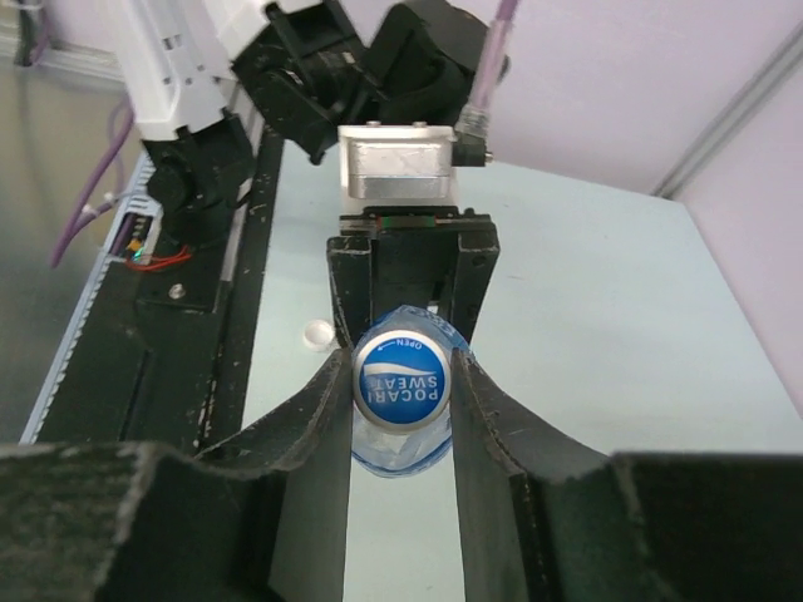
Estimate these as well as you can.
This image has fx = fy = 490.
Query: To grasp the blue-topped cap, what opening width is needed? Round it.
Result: 2 cm.
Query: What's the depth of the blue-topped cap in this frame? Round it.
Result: 13 cm.
